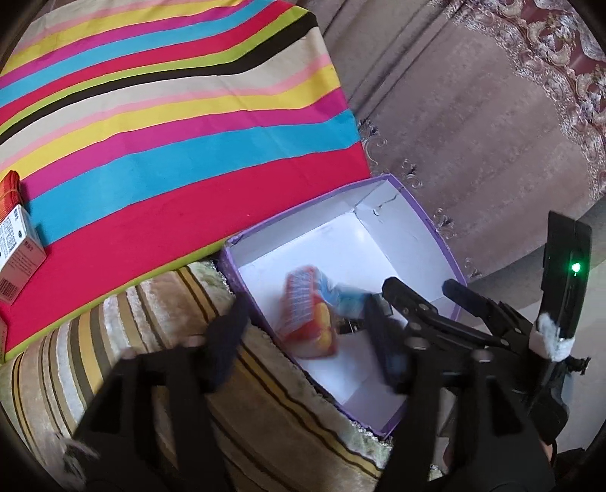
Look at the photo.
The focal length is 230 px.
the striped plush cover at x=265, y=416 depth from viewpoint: 0.089m
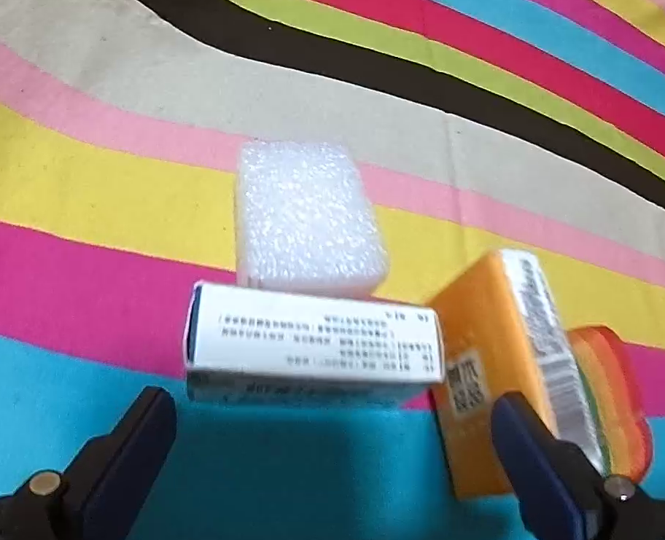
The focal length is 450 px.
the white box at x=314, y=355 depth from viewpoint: 0.117m
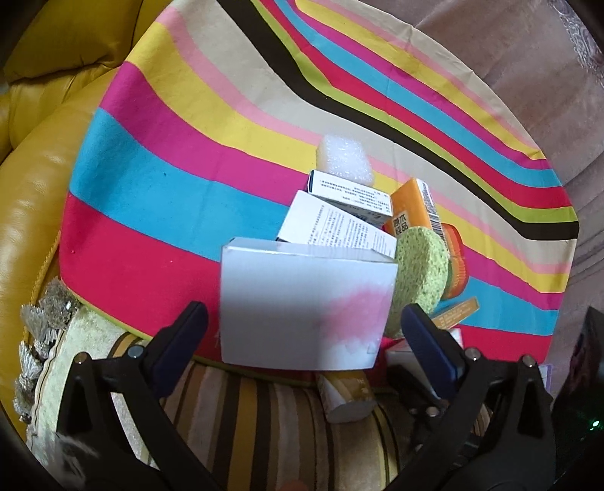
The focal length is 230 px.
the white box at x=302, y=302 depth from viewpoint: 0.104m
